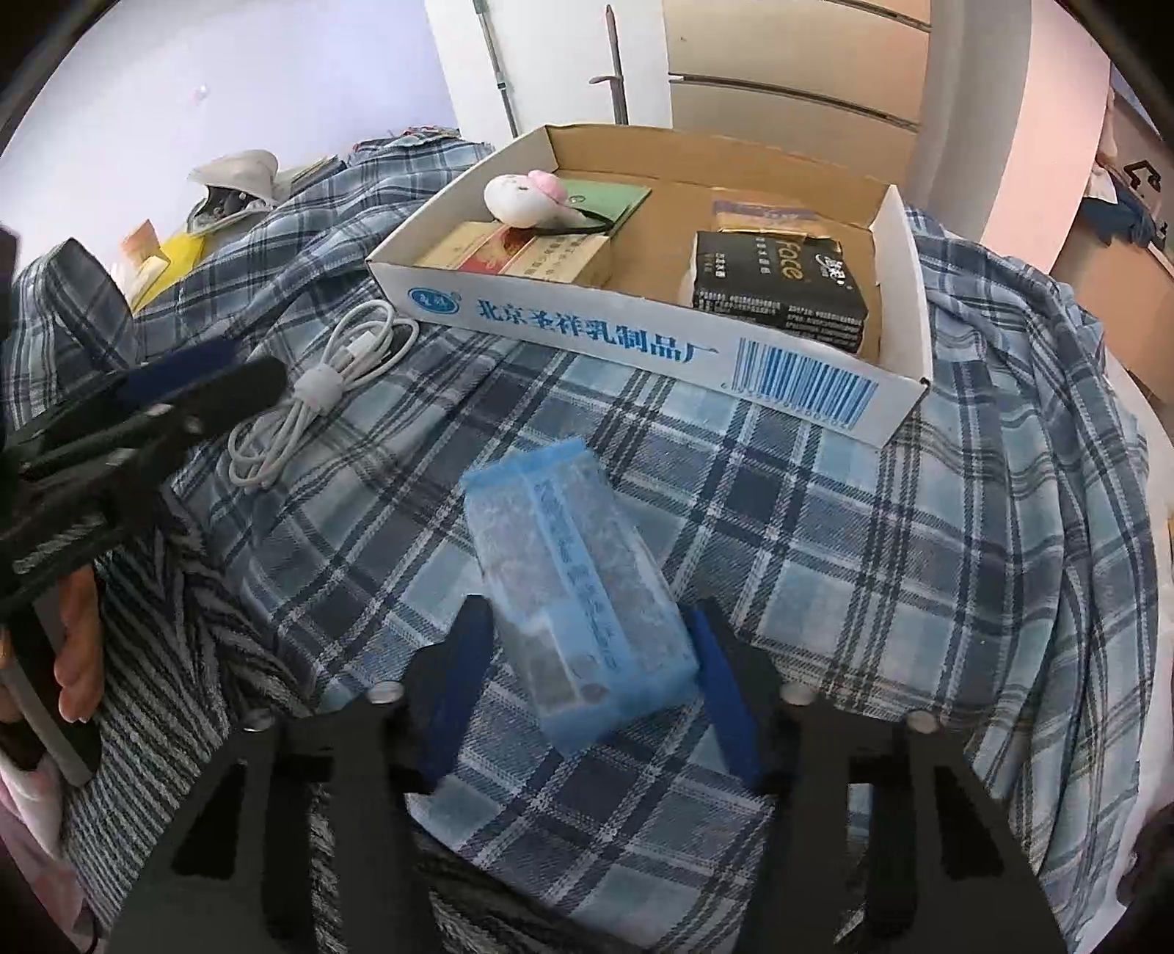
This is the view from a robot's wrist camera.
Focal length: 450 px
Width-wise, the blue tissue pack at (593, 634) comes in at 4 centimetres.
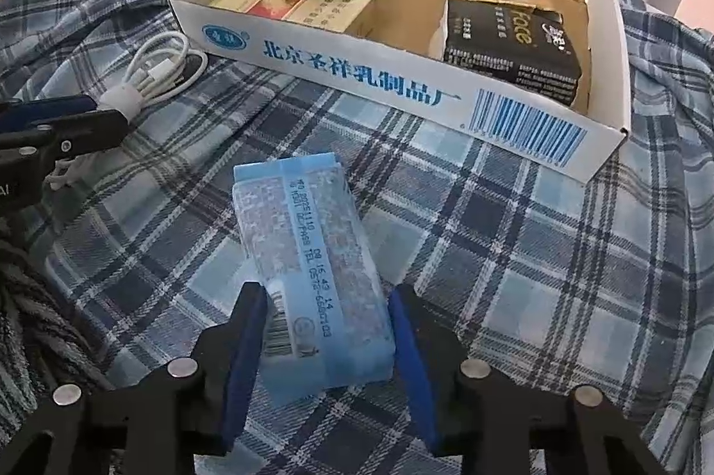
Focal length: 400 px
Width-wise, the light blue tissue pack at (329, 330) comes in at 3 centimetres.
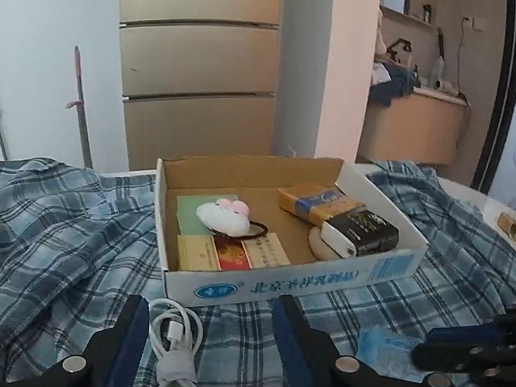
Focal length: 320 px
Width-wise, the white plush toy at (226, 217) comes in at 3 centimetres.
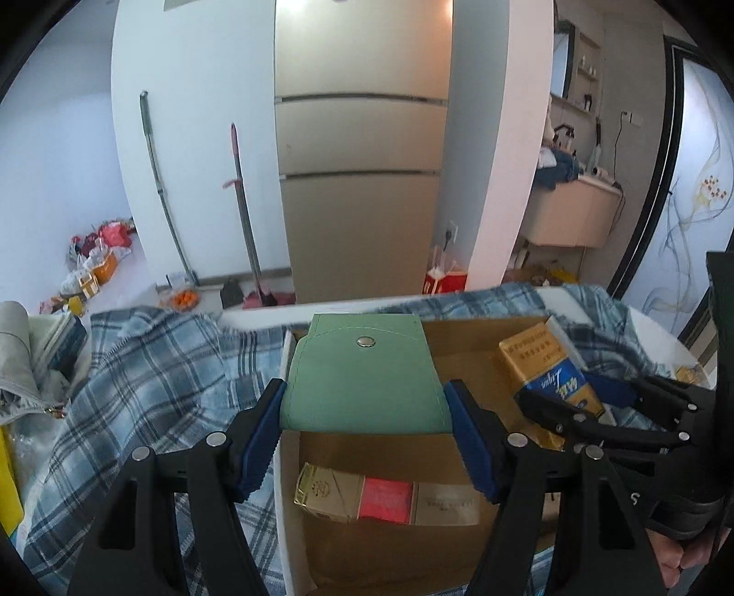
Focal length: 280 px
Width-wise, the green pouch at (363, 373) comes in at 7 centimetres.
